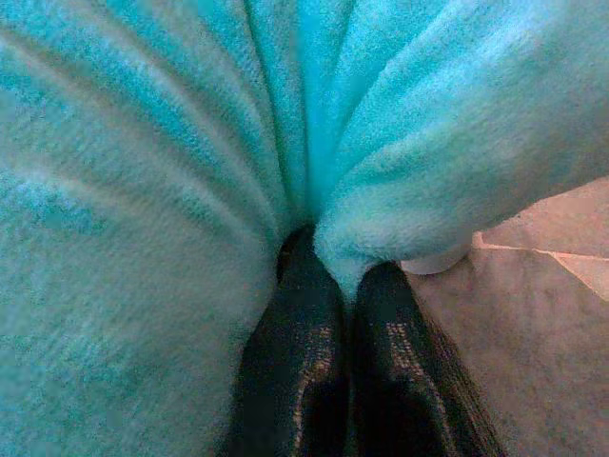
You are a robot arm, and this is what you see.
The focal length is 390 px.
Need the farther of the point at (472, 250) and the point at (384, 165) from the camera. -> the point at (472, 250)
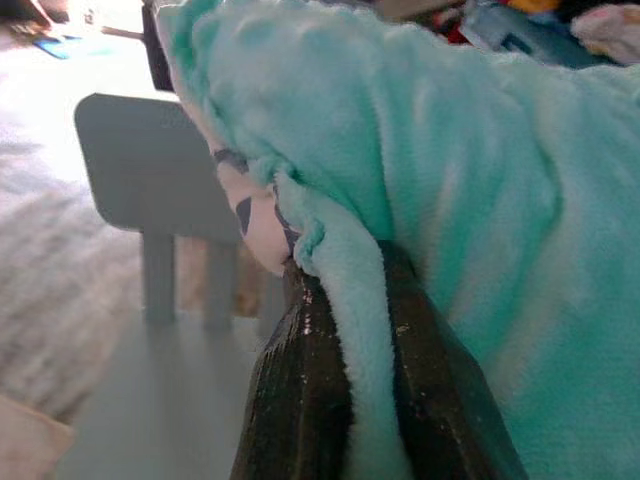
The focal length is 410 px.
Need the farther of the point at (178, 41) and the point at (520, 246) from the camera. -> the point at (178, 41)
